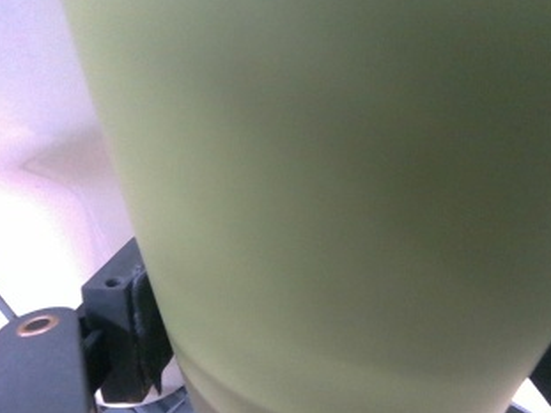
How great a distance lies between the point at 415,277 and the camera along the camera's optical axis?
0.152 feet

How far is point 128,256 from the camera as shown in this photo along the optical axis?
0.082m

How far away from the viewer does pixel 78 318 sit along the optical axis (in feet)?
0.235

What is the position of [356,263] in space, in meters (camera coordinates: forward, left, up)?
(0.046, -0.010, -0.007)

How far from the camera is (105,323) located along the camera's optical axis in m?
0.072

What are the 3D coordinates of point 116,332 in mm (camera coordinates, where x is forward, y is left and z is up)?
(72, 29, -23)

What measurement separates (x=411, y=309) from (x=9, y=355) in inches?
2.32

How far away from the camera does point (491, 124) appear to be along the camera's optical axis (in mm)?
35

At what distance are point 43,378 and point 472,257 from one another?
59 millimetres

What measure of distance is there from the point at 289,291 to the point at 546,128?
3.5 centimetres

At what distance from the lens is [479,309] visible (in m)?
0.050

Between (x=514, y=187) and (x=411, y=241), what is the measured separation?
0.040 ft

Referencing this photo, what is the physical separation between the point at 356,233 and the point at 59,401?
4.4 cm

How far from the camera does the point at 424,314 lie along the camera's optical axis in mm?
50

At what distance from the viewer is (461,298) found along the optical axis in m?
0.048

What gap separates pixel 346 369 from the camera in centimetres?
5.9

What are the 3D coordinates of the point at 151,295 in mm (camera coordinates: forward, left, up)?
(77, 24, -17)
